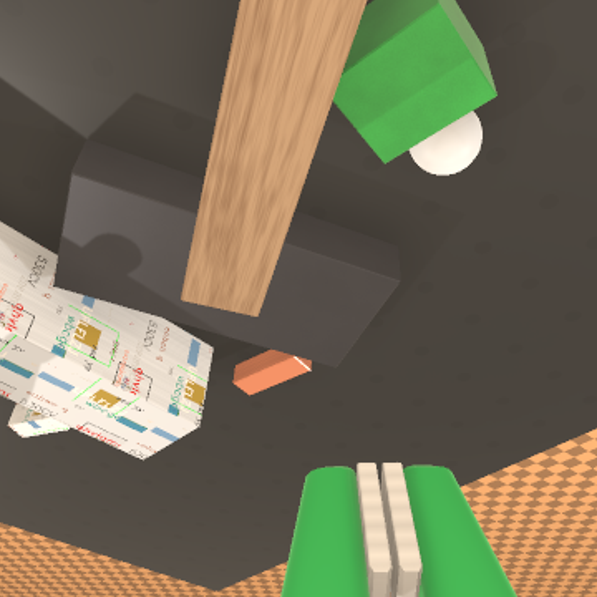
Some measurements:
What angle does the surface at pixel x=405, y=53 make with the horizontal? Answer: ~0°
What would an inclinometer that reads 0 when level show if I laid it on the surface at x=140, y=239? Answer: ~0°
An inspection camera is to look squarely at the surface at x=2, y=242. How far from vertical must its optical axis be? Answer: ~90°
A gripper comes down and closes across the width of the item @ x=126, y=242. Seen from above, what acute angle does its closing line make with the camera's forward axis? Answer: ~22°
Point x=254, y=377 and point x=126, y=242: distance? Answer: ~17.3cm
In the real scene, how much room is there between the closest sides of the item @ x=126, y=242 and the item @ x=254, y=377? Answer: ~1.8cm
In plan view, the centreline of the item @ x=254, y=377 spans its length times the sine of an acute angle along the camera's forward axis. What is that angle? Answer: ~37°
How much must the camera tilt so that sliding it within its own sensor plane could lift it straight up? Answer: ~43°
